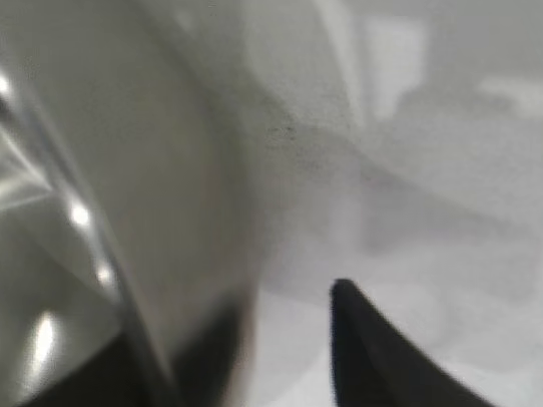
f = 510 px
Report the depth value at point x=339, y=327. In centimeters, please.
11.4 cm
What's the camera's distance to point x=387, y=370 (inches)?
3.4 in
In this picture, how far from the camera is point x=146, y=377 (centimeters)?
8.0 cm
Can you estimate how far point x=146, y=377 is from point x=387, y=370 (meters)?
0.038 m
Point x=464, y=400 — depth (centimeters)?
7.8 cm
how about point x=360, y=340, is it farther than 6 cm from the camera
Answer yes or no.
yes
